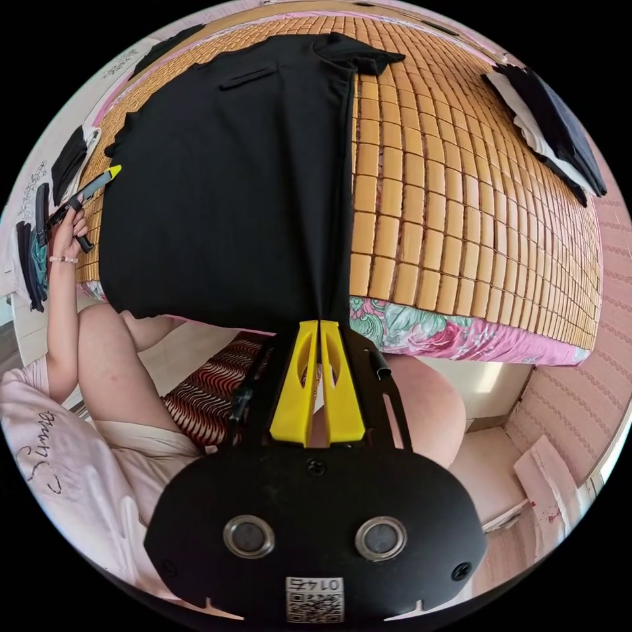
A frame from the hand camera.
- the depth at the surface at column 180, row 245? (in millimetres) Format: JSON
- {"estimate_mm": 158}
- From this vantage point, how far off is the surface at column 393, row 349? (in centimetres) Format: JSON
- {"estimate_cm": 19.1}
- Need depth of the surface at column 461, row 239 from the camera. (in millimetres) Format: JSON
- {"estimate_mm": 134}
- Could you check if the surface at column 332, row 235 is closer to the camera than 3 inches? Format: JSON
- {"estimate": false}
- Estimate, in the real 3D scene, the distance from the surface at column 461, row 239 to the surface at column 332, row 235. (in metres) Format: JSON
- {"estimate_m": 0.126}
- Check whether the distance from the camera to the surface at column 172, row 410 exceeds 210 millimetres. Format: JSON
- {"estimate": true}
